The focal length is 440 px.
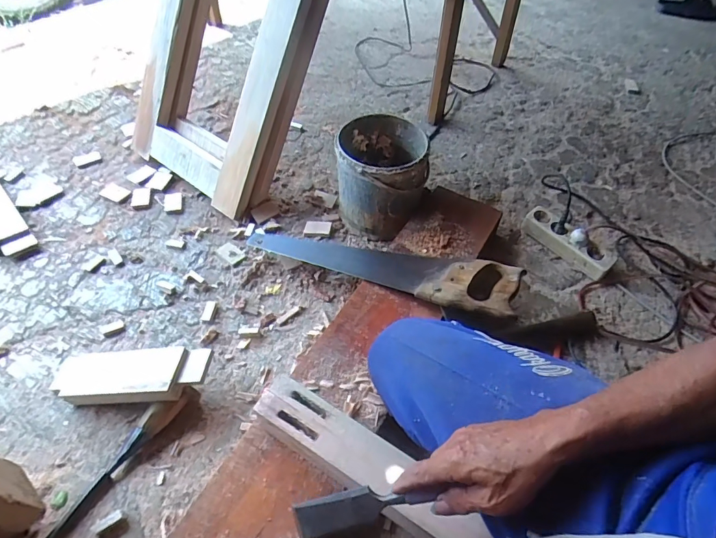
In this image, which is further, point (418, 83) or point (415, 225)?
point (418, 83)

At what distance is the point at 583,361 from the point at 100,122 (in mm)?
1235

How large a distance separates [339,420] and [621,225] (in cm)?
81.6

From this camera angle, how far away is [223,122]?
1169mm

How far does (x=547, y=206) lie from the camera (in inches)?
38.87

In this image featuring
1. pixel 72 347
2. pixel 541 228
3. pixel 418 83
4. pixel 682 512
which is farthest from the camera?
pixel 418 83

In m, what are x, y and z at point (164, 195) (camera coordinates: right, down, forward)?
(-0.411, -0.159, 0.982)

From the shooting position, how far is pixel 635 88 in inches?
52.65

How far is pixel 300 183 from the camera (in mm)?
1028

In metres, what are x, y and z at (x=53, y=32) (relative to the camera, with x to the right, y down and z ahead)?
(-0.872, -0.683, 1.346)

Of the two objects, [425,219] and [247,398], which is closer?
[247,398]

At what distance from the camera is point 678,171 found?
1101 millimetres

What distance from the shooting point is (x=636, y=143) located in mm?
1172

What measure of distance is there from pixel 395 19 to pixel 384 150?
83.8 cm

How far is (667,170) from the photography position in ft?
3.62

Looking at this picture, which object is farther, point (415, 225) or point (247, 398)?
point (415, 225)

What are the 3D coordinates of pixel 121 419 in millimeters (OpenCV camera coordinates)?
(-351, 226, 689)

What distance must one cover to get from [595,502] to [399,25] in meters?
1.51

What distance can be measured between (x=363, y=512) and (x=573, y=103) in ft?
4.24

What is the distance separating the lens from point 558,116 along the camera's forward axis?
4.023ft

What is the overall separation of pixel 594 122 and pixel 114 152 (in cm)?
127.0

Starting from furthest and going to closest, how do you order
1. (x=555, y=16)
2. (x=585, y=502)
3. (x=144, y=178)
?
(x=555, y=16)
(x=144, y=178)
(x=585, y=502)

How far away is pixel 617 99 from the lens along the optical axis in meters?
1.29
